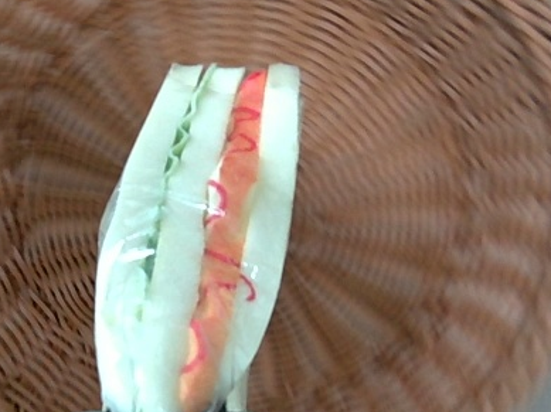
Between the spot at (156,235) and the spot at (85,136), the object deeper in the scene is the spot at (85,136).
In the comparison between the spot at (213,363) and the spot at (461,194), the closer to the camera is the spot at (213,363).
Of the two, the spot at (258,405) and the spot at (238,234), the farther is the spot at (258,405).
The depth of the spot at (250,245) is 14.3 centimetres.
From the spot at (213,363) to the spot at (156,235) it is 3.5 centimetres.
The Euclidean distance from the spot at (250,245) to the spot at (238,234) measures 0.4 centimetres.
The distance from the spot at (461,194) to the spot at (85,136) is 18.0 centimetres.
